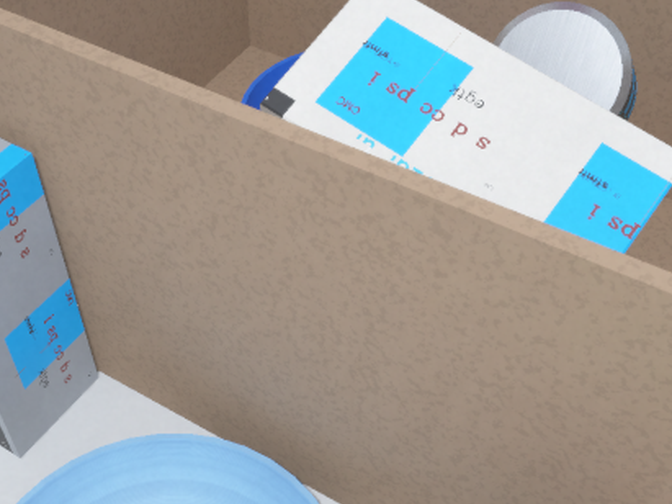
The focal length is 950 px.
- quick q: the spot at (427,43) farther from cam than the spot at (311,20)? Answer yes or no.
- No.
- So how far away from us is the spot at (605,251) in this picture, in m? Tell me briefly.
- Close to 0.278 metres.
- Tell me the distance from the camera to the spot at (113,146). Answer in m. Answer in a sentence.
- It's roughly 0.365 metres from the lens.
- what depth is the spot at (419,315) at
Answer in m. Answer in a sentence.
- The camera is 0.332 metres from the spot at (419,315).
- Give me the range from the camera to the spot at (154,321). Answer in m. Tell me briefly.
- Maybe 0.441 metres.
